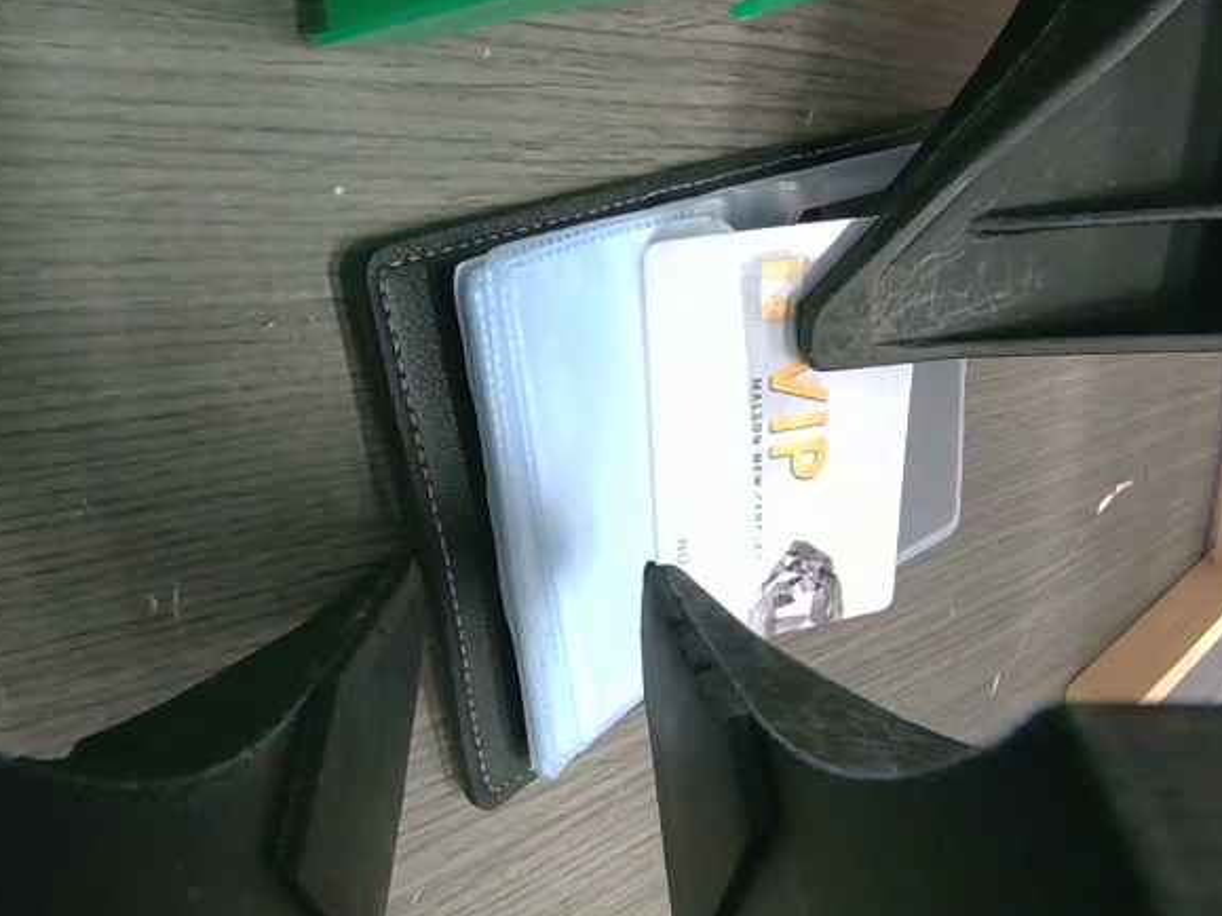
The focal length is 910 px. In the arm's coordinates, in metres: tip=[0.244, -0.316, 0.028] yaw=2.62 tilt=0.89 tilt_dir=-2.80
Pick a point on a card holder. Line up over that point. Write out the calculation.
Card holder: pixel (395, 269)
Going straight down, the gripper lands at: (501, 568)
Gap right in the image: about -0.016 m
Gap up in the image: about 0.050 m
Image right, in the arm's axes = (cos(yaw), sin(yaw)) = (cos(2.62), sin(2.62)) = (-0.867, 0.498)
Image up, in the arm's axes = (-sin(yaw), cos(yaw)) = (-0.498, -0.867)
Move = gap right * image right + gap up * image up = -0.016 * (-0.867, 0.498) + 0.050 * (-0.498, -0.867) = (-0.011, -0.051) m
New position = tip + move = (0.244, -0.316) + (-0.011, -0.051) = (0.233, -0.367) m
Distance to move = sqrt((-0.011)^2 + (-0.051)^2) = 0.052 m
Lined up already (within 0.02 m)? 0.052 >= 0.02, so no
